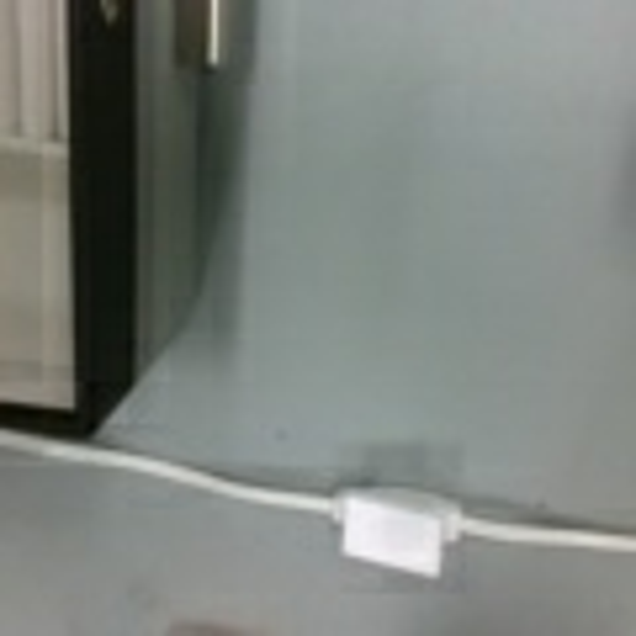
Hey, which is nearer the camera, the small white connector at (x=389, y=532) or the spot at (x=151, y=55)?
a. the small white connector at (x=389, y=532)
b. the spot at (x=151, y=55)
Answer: b.
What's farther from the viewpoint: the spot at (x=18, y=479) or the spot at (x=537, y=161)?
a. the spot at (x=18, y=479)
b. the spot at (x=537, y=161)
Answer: a.
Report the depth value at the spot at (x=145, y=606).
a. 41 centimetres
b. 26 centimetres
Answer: a.
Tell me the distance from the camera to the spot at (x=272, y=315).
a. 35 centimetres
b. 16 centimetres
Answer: a.
